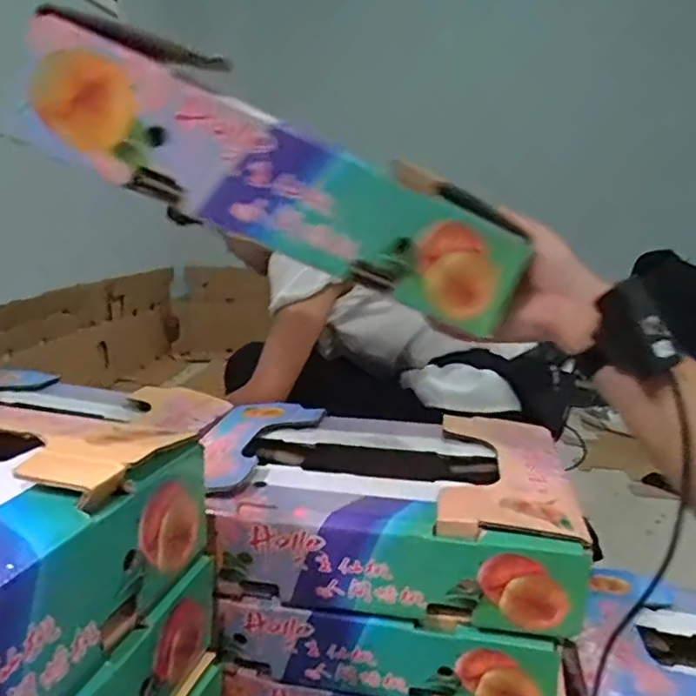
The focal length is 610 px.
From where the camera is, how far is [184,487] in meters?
0.442

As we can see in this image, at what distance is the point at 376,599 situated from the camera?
0.555 meters

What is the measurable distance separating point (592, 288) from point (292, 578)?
1.213ft

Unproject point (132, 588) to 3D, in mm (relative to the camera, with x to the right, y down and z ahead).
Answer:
(-136, 152, 386)

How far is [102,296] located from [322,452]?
81.96 inches

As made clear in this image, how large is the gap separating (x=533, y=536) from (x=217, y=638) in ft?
1.083

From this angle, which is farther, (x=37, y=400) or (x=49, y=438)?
(x=37, y=400)

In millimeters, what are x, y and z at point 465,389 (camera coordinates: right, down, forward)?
(185, 65, 960)

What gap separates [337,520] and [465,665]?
0.183 meters

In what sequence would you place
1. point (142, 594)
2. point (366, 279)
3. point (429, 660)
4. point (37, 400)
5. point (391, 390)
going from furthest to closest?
point (391, 390), point (37, 400), point (429, 660), point (366, 279), point (142, 594)

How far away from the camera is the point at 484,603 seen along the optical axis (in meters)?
0.534

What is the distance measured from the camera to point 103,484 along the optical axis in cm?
35.0

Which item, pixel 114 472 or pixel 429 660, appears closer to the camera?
pixel 114 472

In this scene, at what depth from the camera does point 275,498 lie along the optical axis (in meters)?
0.573

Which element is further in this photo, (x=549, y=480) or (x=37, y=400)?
(x=37, y=400)

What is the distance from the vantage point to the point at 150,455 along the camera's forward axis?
1.316 ft

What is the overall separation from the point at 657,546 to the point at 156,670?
1.528m

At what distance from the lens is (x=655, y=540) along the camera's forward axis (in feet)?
5.267

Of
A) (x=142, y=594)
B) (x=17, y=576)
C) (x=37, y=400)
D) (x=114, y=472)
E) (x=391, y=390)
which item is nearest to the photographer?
(x=17, y=576)

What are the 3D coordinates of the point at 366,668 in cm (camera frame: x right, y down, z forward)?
(1.8, 30.4, 58.1)

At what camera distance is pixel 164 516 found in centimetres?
41.6

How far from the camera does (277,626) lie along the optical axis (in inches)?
23.28

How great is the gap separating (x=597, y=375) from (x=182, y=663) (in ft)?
1.289
